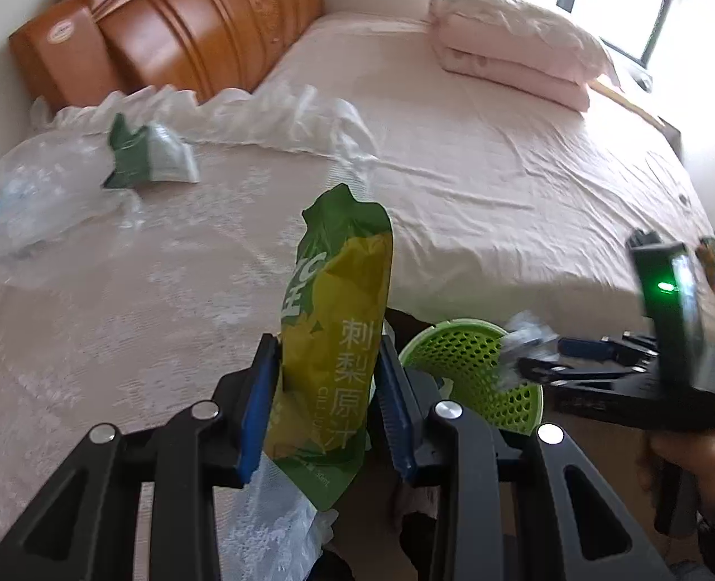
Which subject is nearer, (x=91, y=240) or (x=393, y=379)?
(x=393, y=379)

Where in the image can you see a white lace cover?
(108,327)

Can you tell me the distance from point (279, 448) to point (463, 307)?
60.1cm

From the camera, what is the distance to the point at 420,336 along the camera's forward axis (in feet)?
1.744

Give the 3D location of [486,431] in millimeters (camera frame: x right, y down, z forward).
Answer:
(31, 34, 73)

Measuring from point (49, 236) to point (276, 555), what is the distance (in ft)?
1.243

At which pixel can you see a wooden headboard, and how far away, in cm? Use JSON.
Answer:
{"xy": [186, 14], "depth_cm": 50.5}

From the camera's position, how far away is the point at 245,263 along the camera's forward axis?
0.248 metres

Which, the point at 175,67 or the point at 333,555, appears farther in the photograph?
the point at 333,555

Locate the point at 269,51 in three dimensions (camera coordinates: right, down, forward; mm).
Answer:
(-269, -776, 894)

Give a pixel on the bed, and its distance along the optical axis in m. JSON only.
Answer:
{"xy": [498, 171], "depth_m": 0.790}

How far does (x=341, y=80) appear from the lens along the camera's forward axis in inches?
37.09

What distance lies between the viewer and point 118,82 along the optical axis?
0.429 meters

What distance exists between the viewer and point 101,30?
0.342 m

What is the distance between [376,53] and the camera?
1058 mm

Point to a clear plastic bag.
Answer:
[46, 204]

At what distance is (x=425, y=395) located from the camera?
0.296 ft

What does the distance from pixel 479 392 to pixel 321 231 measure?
26.14 inches

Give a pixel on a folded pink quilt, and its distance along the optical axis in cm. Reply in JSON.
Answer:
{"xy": [515, 37], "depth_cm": 83.6}

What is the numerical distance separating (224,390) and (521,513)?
0.275 feet

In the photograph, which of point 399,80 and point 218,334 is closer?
point 218,334

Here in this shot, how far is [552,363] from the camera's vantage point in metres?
0.227

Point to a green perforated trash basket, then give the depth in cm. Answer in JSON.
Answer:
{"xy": [476, 377], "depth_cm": 67.7}
